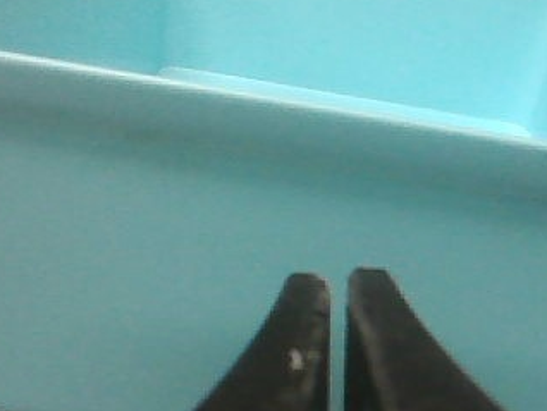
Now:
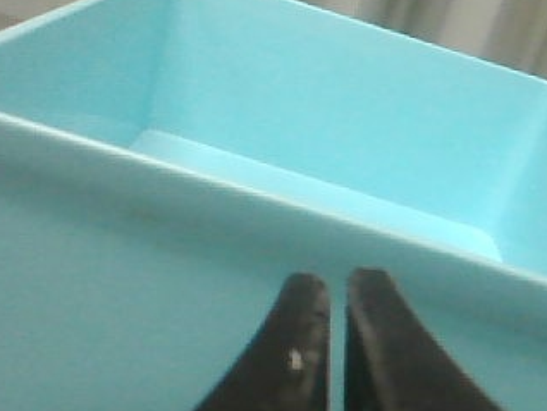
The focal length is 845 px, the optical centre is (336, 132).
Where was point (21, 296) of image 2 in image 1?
[33, 232]
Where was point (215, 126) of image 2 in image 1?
[233, 54]
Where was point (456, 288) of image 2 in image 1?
[475, 168]
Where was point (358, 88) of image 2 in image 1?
out of view
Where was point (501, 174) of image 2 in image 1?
[530, 64]
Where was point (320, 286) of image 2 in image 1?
on the gripper
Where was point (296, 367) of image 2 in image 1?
on the gripper
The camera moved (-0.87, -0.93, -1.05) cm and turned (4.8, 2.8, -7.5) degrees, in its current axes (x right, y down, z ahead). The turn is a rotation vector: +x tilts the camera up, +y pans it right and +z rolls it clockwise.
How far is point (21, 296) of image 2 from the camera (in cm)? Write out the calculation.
In image 1: (33, 232)
Lens distortion: small
Without the rotation = (33, 232) rotated by (-4.8, -2.8, 7.5) degrees = (-34, 262)
Shift in x = -34 − 21 = -55 px
Pixels from centre = -34 − 336 = -370 px
Depth = (focal length × move right − pixels from centre × move ahead) / shift = (845 × (-0.87) − (-370) × (-1.05)) / (-55) = (-735.15 − 388.5) / (-55) = -1123.65 / (-55) = 20.4 cm
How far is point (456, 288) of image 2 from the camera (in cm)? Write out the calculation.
In image 1: (475, 168)
Lens distortion: small
Without the rotation = (475, 168) rotated by (-4.8, -2.8, 7.5) degrees = (423, 254)
Shift in y = 254 − 288 = -34 px
Pixels from centre = 254 − 132 = 122 px
Depth = (focal length × move down − pixels from centre × move ahead) / shift = (845 × (-0.93) − 122 × (-1.05)) / (-34) = (-785.85 − (-128.1)) / (-34) = -657.75 / (-34) = 19.3 cm
